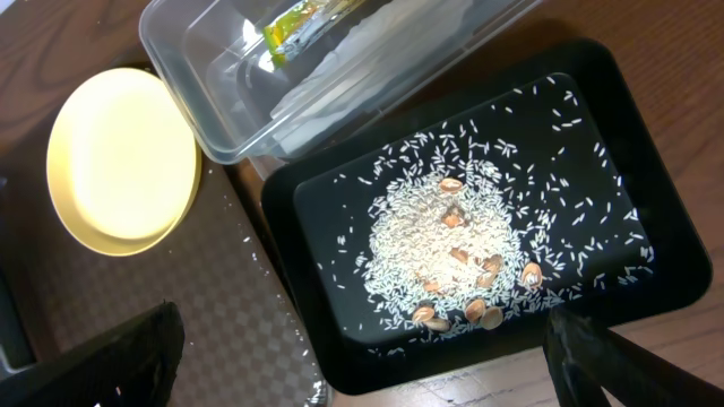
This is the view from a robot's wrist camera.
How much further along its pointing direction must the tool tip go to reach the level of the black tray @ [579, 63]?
210 millimeters.
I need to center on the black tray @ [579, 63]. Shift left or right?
Going by the photo, right.
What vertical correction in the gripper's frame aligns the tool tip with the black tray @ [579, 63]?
It's 53 millimeters up in the gripper's frame.
